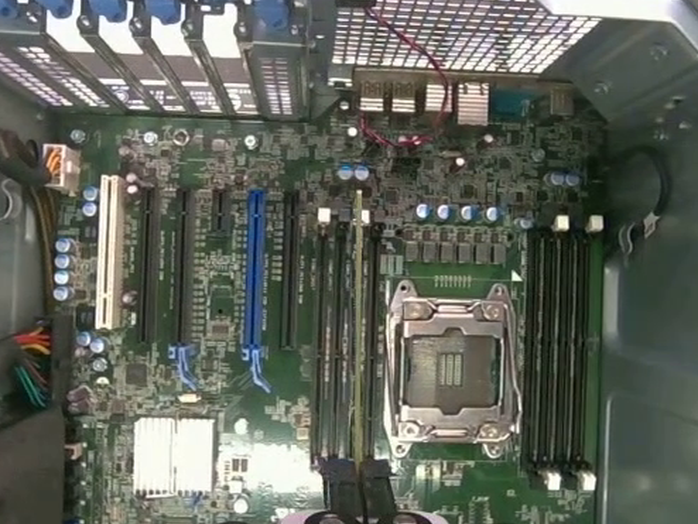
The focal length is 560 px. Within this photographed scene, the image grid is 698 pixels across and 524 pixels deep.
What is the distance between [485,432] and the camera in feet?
1.072

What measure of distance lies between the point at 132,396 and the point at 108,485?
0.176 ft

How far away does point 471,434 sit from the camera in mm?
326

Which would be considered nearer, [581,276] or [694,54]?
[694,54]

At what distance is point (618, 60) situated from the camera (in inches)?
9.79

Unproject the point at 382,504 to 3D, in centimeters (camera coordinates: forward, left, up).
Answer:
(11.3, -0.7, -5.0)

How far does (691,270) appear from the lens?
0.266 meters

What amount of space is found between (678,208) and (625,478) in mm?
151

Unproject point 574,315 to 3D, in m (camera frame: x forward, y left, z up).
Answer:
(0.335, -0.134, -0.032)

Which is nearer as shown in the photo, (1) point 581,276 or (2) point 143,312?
(2) point 143,312

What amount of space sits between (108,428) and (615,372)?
0.977 ft

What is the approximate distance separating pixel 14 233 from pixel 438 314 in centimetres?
23.7

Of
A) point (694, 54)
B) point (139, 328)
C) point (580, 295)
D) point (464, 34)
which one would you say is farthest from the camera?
point (580, 295)

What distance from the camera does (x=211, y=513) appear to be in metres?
0.317

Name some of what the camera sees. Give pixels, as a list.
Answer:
- ram [358,349]

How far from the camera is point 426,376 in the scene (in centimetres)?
32.7

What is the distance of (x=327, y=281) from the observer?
0.327 meters

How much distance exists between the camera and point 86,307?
31.4 cm
